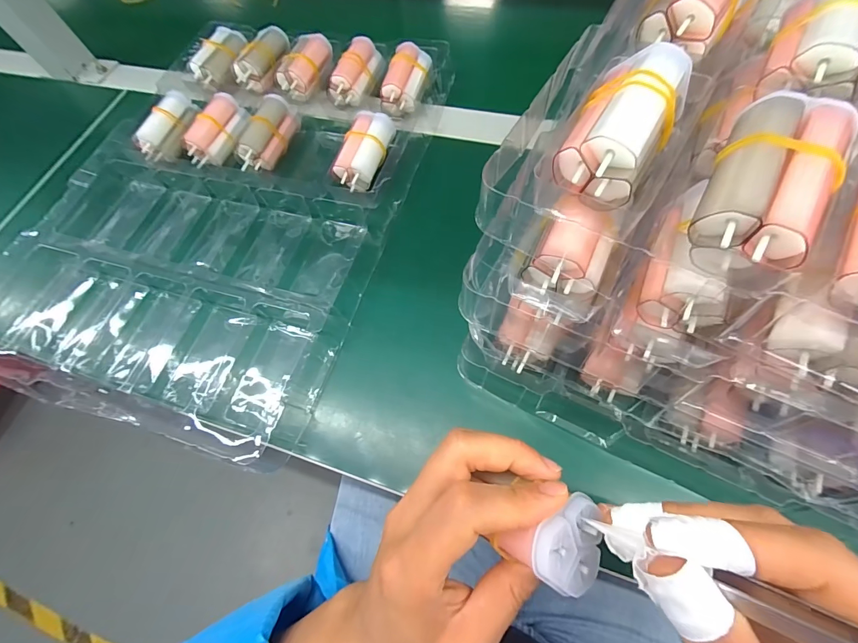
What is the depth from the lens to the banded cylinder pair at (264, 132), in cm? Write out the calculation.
Edges: (283, 98), (242, 170)
Real size parallel to the image plane ~ 7.5 cm
Size in the image = sqrt((283 - 242)**2 + (170 - 98)**2) = 83 px
Focal length ~ 380 px
Depth = focal length * real size / size in the image = 380 * 7.5 / 83 = 34.3 cm
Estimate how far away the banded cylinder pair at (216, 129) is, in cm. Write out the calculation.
Edges: (233, 97), (192, 163)
Real size parallel to the image plane ~ 7.1 cm
Size in the image = sqrt((233 - 192)**2 + (163 - 97)**2) = 78 px
Depth = focal length * real size / size in the image = 380 * 7.1 / 78 = 34.6 cm
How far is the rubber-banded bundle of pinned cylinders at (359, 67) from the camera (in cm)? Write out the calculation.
Edges: (370, 39), (336, 105)
Real size parallel to the image plane ~ 7.2 cm
Size in the image = sqrt((370 - 336)**2 + (105 - 39)**2) = 74 px
Depth = focal length * real size / size in the image = 380 * 7.2 / 74 = 37.0 cm
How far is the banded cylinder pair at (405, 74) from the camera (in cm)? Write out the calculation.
Edges: (418, 46), (391, 114)
Real size parallel to the image plane ~ 6.8 cm
Size in the image = sqrt((418 - 391)**2 + (114 - 46)**2) = 73 px
Depth = focal length * real size / size in the image = 380 * 6.8 / 73 = 35.4 cm
